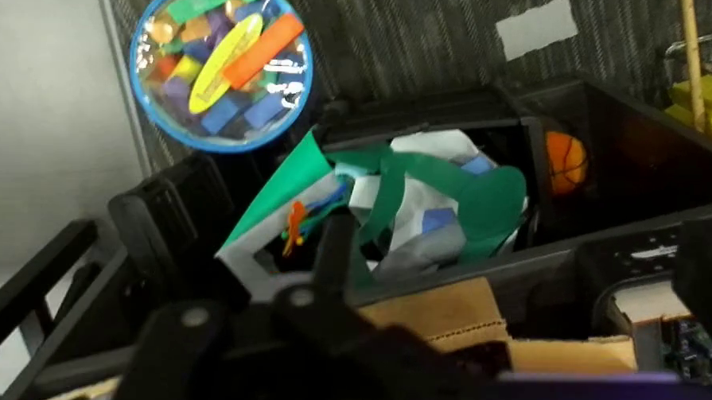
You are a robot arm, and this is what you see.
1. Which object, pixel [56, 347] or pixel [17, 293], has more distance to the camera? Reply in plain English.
Between pixel [56, 347] and pixel [17, 293], the object deeper in the scene is pixel [17, 293].
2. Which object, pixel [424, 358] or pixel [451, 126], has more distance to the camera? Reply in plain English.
Between pixel [424, 358] and pixel [451, 126], the object deeper in the scene is pixel [451, 126].
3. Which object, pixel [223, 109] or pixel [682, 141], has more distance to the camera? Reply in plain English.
Between pixel [223, 109] and pixel [682, 141], the object deeper in the scene is pixel [223, 109].
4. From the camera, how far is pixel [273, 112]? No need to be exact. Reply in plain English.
The range from the camera to pixel [273, 112] is 114 cm.
